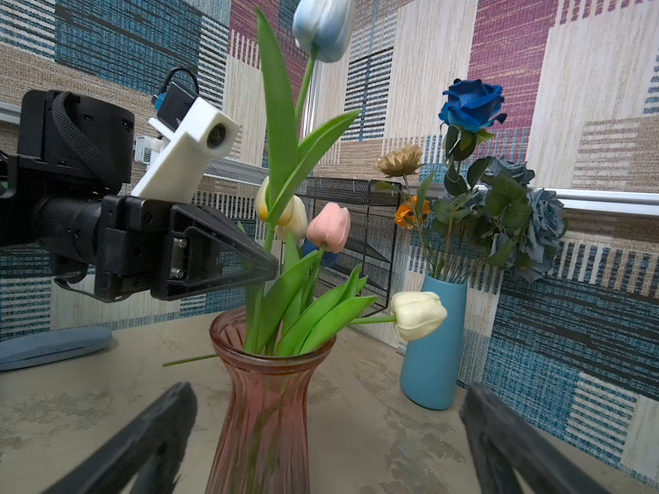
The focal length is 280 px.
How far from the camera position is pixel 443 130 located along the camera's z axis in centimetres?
63.7

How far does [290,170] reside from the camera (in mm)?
189

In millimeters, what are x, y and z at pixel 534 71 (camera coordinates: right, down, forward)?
(382, -307, 514)

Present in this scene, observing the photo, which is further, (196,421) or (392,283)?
(392,283)

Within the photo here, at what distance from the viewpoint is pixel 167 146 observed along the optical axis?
0.194 m

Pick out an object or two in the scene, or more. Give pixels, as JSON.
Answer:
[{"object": "pale blue tulip", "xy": [323, 26]}, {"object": "pink tulip", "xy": [329, 227]}, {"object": "yellow tulip", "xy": [288, 214]}]

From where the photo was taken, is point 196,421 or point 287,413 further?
point 196,421

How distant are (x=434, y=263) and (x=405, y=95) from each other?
42.1cm

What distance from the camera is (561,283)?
0.507 meters

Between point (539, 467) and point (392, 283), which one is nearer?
point (539, 467)

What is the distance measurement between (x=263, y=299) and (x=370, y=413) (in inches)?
14.12

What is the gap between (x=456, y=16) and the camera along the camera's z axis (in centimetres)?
60.5

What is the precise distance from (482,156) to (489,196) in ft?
0.725

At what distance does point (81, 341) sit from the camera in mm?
506

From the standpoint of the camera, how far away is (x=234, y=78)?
76.3cm

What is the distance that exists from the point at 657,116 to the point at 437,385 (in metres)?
0.515

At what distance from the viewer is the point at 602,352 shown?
1.539 feet

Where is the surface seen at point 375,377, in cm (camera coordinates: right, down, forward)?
(9.5, 25.2, 57.8)
